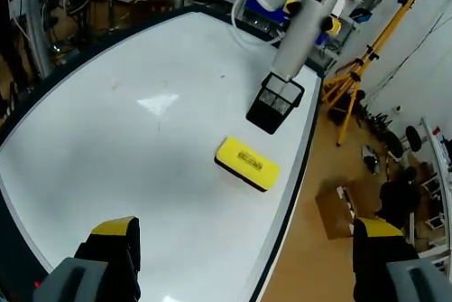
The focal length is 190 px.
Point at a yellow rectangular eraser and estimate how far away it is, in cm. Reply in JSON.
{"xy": [246, 164], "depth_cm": 31.7}
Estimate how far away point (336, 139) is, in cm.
177.8
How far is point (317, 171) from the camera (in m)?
1.464
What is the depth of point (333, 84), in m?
1.919
